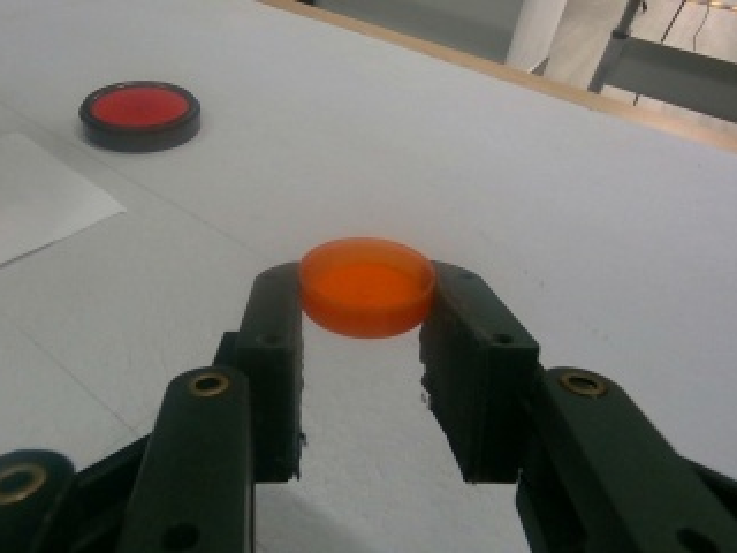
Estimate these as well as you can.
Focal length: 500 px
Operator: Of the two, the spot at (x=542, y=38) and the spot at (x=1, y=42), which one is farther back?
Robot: spot at (x=542, y=38)
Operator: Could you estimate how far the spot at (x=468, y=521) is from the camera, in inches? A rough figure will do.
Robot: 6
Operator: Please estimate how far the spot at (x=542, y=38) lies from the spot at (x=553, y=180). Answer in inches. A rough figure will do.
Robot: 69
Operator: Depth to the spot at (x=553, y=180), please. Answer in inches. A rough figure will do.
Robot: 12
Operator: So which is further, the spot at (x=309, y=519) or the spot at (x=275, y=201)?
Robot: spot at (x=275, y=201)
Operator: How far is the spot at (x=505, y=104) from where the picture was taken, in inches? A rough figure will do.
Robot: 15
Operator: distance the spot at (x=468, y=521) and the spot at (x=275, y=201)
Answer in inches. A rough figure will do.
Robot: 7
